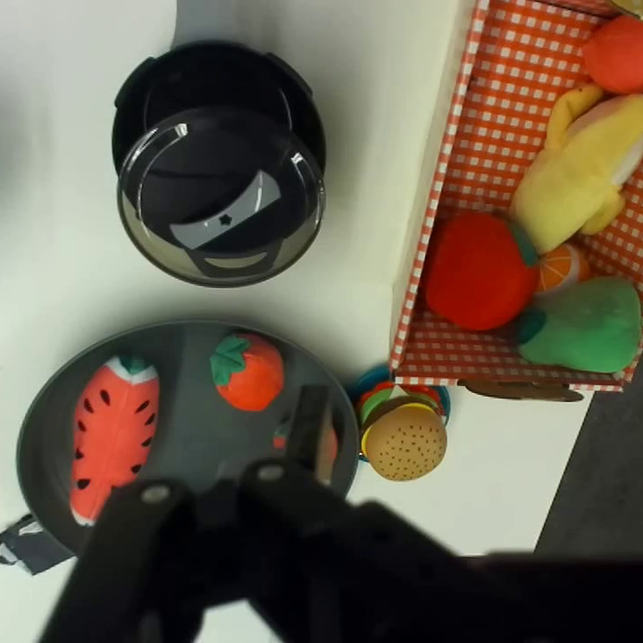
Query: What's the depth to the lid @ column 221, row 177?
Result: 34.9cm
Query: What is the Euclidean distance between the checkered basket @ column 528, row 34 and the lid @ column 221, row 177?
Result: 22.9cm
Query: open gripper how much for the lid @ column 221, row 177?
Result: 11.0cm
